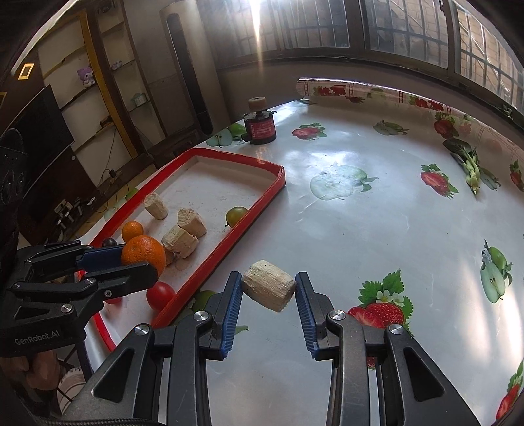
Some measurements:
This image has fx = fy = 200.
In the camera's image, would moving the rough beige chunk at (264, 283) straight to the right head it toward the orange at (142, 247)?
Answer: No
Would it be false to say the rough beige chunk is to the left of the orange at (142, 247) from the camera's view?
Answer: Yes
